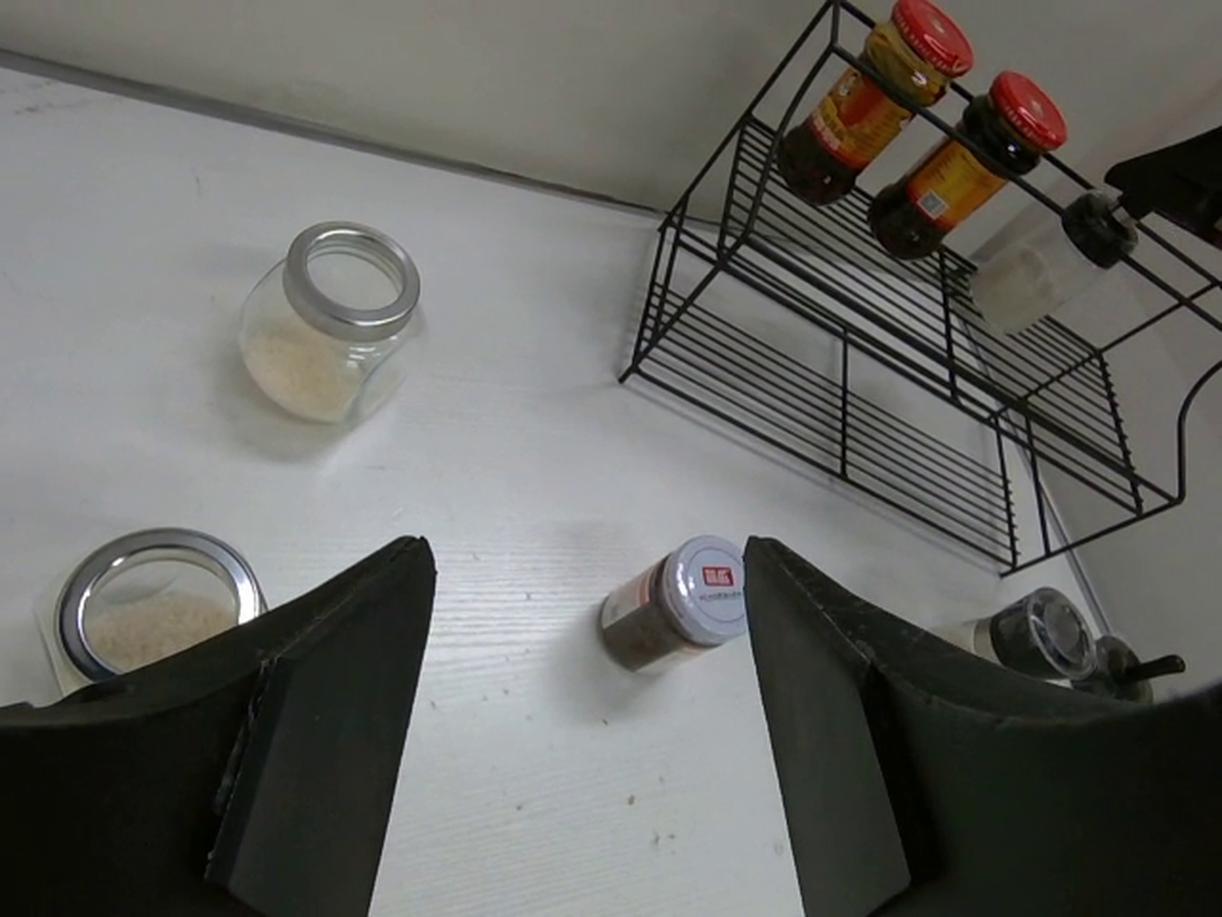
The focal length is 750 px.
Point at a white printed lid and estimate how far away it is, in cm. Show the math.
Pixel: (701, 577)
Endpoints: (701, 537), (706, 644)
Span in pixels = sqrt((706 - 701)^2 + (644 - 537)^2) = 107 px
Physical span: about 6.0 cm
Distance = focal length * physical span / span in pixels = 750 * 6.0 / 107 = 42.1 cm
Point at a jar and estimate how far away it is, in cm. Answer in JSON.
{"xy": [333, 314], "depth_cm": 37.6}
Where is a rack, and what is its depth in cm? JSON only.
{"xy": [884, 459], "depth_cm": 70.7}
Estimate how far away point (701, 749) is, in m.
0.479
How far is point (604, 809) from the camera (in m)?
0.432
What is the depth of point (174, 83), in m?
0.524
